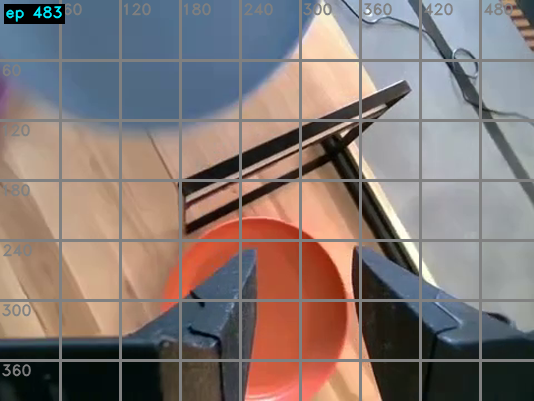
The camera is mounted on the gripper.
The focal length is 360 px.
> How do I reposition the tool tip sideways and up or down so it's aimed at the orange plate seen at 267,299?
Left 18 millimetres, then down 188 millimetres
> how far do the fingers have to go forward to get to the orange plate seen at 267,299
241 millimetres
